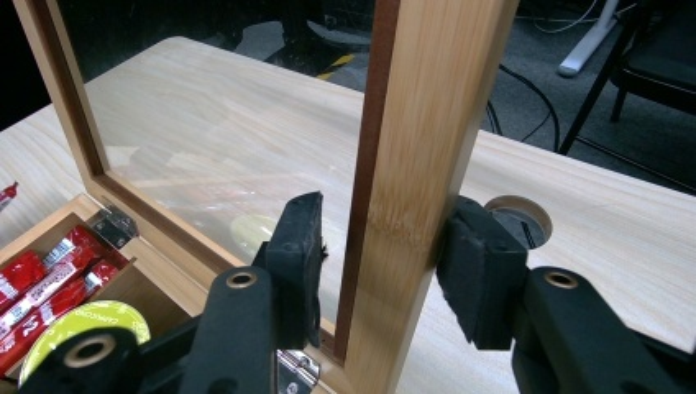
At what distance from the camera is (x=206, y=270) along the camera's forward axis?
180 mm

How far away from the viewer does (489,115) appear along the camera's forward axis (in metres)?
1.289

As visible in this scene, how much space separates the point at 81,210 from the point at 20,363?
91mm

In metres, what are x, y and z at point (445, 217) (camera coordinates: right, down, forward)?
(0.023, 0.005, 0.083)

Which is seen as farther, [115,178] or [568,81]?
[568,81]

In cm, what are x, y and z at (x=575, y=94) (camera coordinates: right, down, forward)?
(84.3, -37.9, 131.1)

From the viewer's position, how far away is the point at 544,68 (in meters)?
1.431

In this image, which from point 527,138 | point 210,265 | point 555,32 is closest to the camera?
point 210,265

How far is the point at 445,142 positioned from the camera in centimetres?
7.2

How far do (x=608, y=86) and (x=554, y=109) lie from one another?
0.250 meters

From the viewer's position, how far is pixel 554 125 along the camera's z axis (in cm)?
122.8

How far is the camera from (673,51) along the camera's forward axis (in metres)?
0.717

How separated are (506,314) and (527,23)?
77.37 inches

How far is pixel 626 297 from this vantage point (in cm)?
22.3

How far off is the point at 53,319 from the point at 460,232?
19.7 centimetres

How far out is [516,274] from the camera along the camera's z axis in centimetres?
7.2

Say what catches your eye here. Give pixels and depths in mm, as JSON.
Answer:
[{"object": "lid", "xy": [427, 123], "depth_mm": 72}]

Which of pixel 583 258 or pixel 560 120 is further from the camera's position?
pixel 560 120
